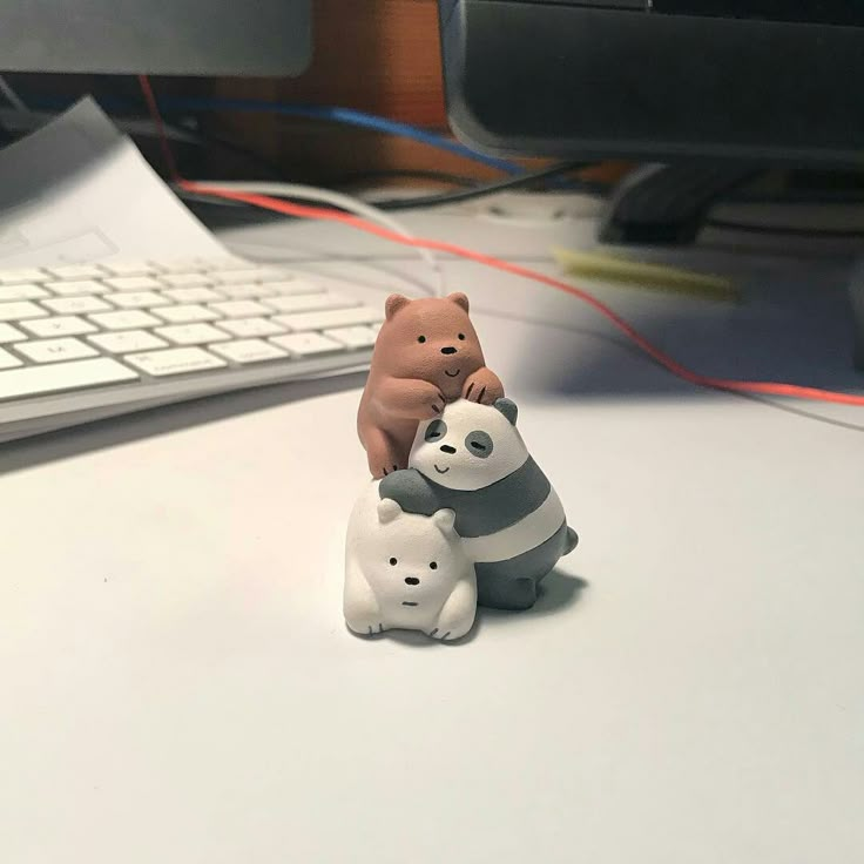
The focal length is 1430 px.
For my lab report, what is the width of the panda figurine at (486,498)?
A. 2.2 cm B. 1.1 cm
A. 2.2 cm
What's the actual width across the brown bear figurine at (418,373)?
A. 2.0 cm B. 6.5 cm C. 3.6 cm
A. 2.0 cm
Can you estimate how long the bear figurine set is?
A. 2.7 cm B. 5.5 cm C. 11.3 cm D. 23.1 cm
B. 5.5 cm
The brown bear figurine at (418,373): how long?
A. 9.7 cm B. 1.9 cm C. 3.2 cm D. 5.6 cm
C. 3.2 cm
